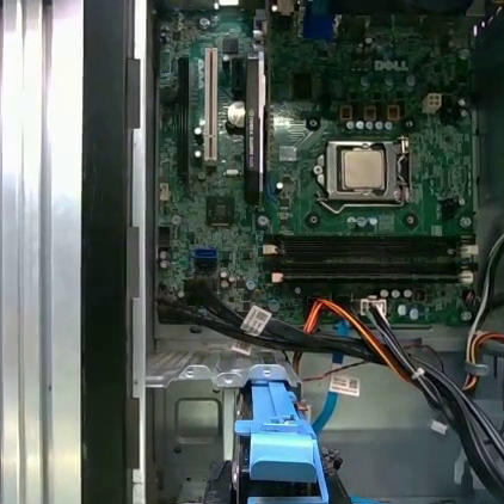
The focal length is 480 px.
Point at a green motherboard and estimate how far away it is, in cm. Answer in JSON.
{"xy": [369, 102], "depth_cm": 36.2}
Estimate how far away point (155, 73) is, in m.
0.356
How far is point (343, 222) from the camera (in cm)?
36.2
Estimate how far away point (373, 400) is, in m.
0.380
